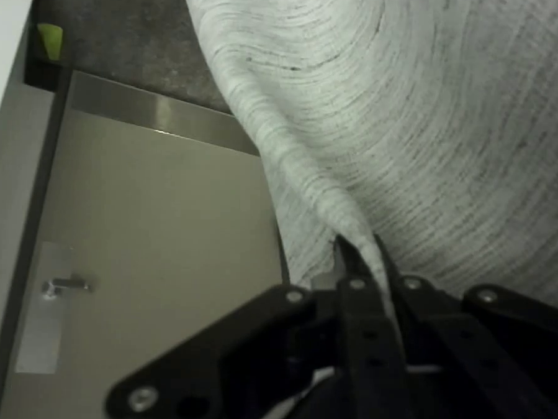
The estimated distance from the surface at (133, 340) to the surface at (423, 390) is 143cm.
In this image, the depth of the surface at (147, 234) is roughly 158cm.
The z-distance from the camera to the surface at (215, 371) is 9cm.
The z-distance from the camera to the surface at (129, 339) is 139cm.
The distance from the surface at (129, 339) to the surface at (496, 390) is 144cm.
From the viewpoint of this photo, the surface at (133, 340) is 139cm away.
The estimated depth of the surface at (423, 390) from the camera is 9cm.
